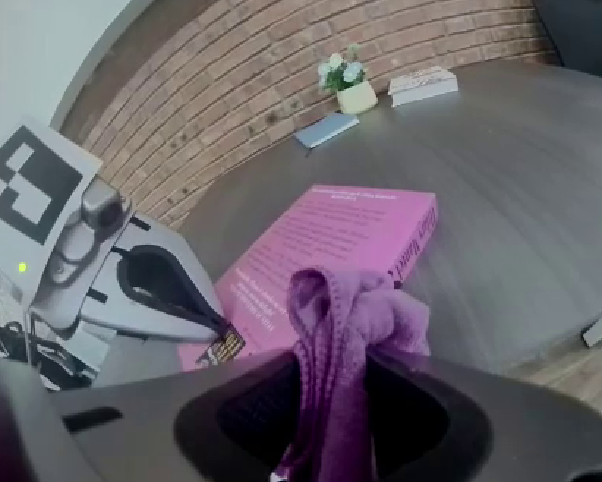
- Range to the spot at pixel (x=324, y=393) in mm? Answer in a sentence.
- I'd estimate 81 mm.
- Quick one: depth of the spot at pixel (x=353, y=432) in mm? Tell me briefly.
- Roughly 76 mm.
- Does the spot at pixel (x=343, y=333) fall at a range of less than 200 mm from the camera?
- yes
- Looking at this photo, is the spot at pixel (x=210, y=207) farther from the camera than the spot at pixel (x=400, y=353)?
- yes
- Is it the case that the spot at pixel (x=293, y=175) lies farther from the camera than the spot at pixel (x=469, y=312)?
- yes
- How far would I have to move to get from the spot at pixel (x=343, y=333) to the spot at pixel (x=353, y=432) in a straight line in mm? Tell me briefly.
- About 46 mm, straight-line.
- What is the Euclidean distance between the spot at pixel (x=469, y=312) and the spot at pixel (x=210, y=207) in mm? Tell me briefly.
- Roughly 641 mm in a straight line.
